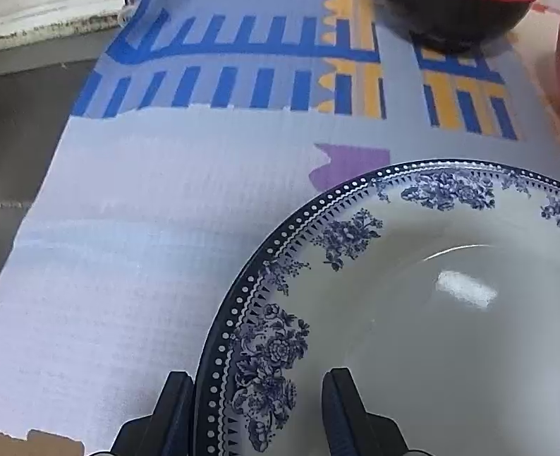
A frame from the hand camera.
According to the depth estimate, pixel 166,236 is 18 cm from the camera.
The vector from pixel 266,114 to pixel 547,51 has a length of 24 cm.
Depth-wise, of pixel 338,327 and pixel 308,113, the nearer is pixel 338,327.
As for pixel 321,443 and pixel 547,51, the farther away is pixel 547,51.
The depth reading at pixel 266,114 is 22 cm.
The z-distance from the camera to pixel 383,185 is 15 cm.
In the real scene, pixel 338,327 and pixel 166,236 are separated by 9 cm, point to point.
